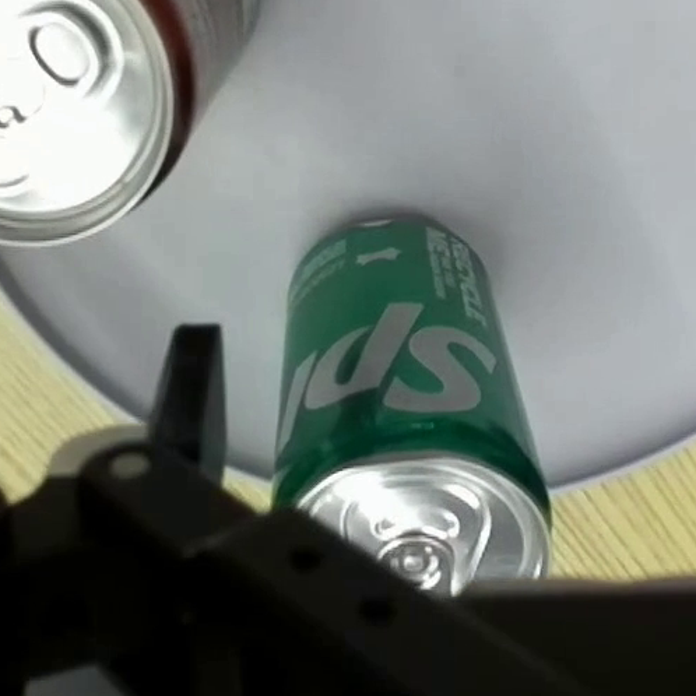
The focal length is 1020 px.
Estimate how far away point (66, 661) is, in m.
0.11
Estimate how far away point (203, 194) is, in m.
0.28
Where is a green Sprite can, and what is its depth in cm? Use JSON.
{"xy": [406, 463], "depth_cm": 18.9}
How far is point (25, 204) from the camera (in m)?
0.17
